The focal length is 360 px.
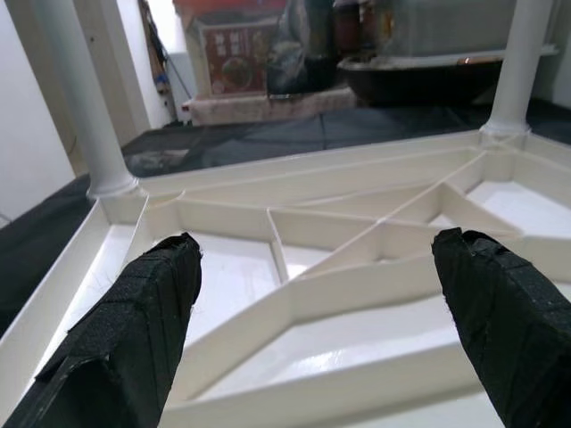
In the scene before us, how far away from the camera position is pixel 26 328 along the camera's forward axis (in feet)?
0.676

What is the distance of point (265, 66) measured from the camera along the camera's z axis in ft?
3.316

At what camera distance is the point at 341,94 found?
988 millimetres

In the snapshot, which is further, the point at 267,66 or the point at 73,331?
the point at 267,66

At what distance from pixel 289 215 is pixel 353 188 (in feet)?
0.350

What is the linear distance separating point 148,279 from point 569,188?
378 millimetres

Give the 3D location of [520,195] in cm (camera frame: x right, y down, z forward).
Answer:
(22.3, -1.4, 34.1)

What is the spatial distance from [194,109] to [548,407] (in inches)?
42.17

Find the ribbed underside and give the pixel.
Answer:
(357,259)

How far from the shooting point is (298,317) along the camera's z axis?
8.39 inches

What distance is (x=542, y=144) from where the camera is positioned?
14.61 inches

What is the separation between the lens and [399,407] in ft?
0.520

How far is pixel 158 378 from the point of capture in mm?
75

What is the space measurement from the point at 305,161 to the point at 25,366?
0.275 m

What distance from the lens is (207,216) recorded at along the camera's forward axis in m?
0.324

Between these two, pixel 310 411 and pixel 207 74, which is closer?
pixel 310 411

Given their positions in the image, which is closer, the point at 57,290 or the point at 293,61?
the point at 57,290

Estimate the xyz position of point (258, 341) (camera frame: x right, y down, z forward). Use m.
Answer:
(-0.015, 0.073, 0.199)
